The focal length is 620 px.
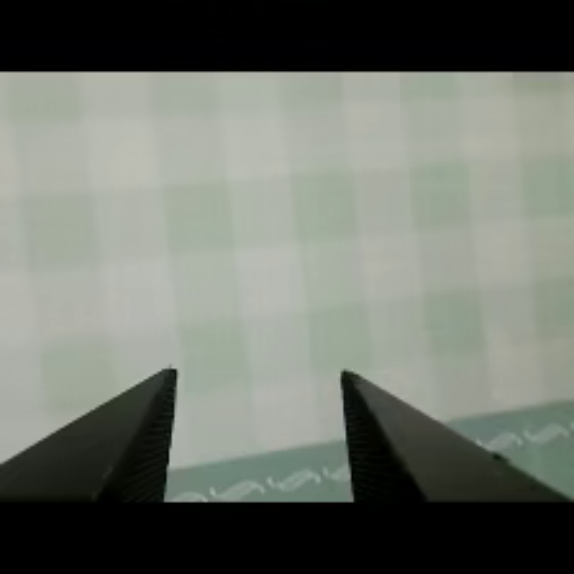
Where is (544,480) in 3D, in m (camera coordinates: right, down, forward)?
(0.182, 0.121, 0.404)

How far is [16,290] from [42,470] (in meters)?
0.28

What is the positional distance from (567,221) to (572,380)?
0.10 metres

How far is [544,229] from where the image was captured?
1.322 ft

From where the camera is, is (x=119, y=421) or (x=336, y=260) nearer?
(x=119, y=421)

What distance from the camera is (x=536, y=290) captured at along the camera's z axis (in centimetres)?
40.2

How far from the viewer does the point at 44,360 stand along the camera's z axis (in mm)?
339

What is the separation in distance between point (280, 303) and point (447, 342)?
11.1cm

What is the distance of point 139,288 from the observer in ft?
1.15

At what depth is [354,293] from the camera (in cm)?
37.6

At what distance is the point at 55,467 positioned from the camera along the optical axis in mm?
77

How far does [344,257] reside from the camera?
1.230ft

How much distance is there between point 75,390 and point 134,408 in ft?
0.86

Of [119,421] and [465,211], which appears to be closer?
[119,421]

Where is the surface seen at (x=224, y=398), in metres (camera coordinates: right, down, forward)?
(-0.025, 0.059, 0.360)

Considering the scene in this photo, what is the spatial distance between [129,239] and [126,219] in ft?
0.04

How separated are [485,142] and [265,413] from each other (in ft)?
0.73

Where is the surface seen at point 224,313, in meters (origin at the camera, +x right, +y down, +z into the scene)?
(-0.025, 0.010, 0.360)

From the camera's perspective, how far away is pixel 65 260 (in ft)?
1.12

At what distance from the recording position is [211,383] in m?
0.36

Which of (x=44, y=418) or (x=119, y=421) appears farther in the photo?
(x=44, y=418)
